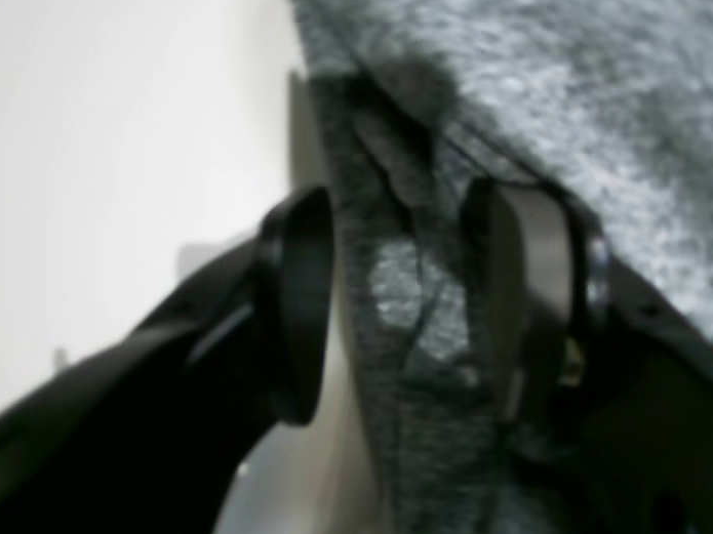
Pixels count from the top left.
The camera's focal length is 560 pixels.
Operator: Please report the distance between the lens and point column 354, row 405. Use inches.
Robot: ~5.4 inches
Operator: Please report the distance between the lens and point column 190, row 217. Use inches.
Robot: ~5.8 inches
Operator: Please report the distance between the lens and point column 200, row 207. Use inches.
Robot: ~5.7 inches
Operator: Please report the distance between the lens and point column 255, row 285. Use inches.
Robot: ~3.7 inches
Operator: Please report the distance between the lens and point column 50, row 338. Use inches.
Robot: ~6.2 inches
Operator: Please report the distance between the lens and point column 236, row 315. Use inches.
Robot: ~3.5 inches
